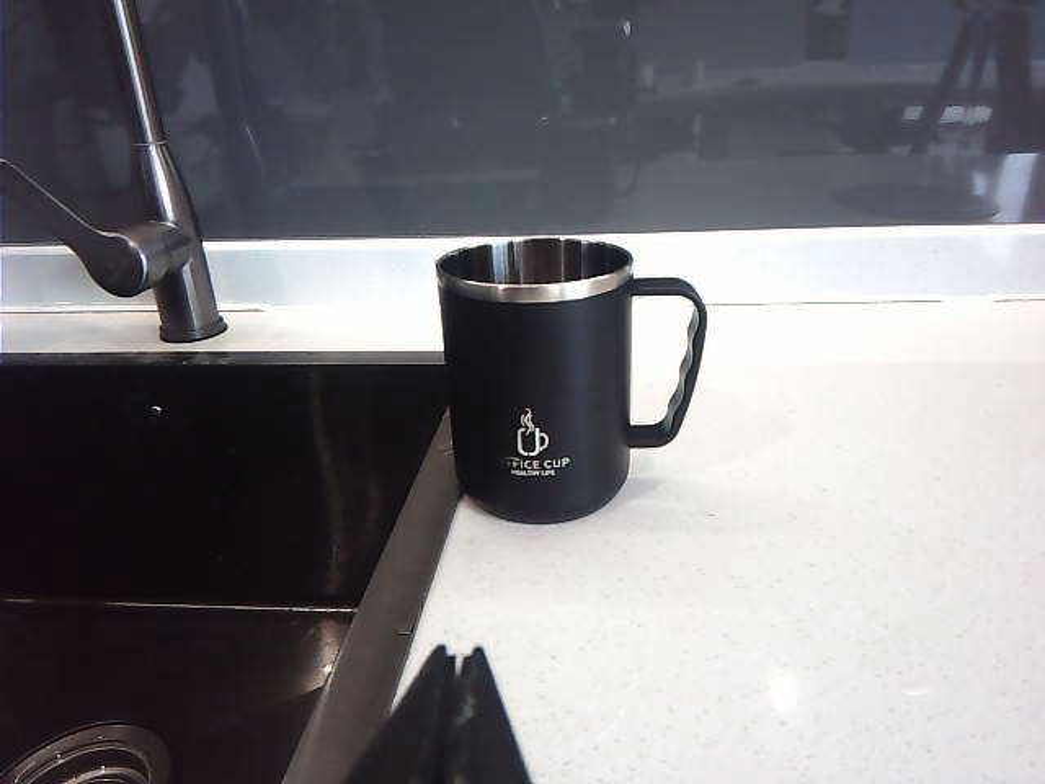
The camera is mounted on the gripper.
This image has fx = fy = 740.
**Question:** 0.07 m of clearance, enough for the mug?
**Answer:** no

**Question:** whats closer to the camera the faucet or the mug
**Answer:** the mug

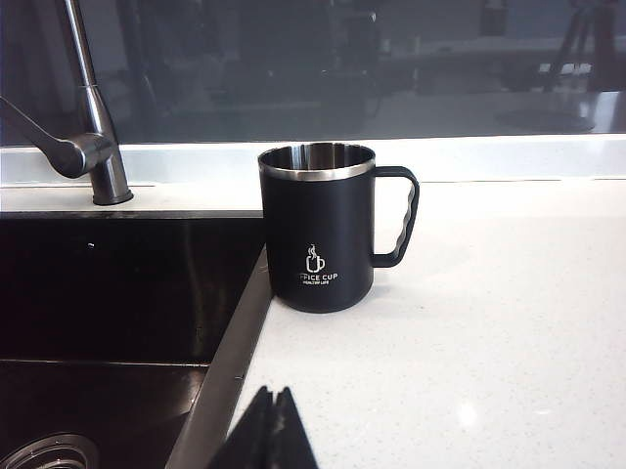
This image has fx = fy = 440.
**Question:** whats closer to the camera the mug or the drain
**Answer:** the mug

